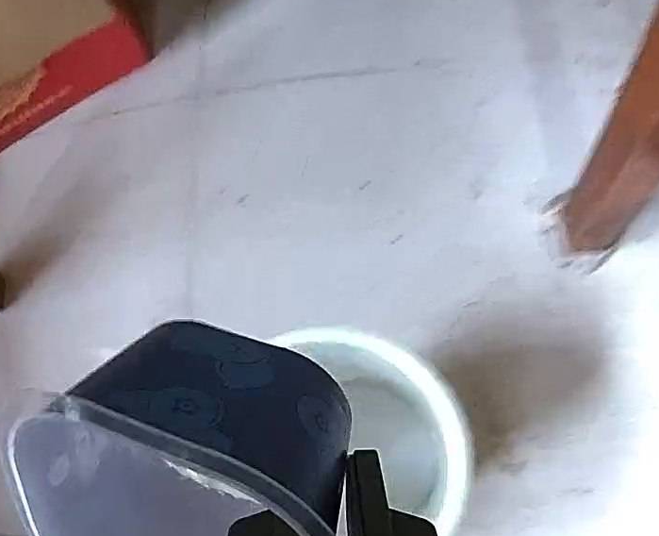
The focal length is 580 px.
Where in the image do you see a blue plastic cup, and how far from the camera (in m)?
[223, 401], 0.108 m

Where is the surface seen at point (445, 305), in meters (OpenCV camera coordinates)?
(0.111, 0.035, 0.549)

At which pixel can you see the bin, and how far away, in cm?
(420,401), 37.2 cm

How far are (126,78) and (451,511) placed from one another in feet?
2.104

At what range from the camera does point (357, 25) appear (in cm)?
66.2

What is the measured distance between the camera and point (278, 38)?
2.222 feet

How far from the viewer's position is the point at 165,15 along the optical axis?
727mm

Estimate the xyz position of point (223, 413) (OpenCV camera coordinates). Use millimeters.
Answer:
(-20, 27, 105)

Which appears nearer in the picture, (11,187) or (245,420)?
(245,420)

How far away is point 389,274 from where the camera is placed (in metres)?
0.567

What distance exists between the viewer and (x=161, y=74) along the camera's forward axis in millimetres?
694

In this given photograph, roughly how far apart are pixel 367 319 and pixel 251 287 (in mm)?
123

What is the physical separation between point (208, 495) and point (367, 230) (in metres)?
0.466

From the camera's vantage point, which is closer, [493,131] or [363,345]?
[363,345]

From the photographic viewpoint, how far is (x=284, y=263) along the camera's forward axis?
58.9 centimetres

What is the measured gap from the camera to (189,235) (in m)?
0.617

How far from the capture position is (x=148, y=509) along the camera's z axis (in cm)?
12.5

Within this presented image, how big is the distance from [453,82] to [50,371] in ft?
1.831
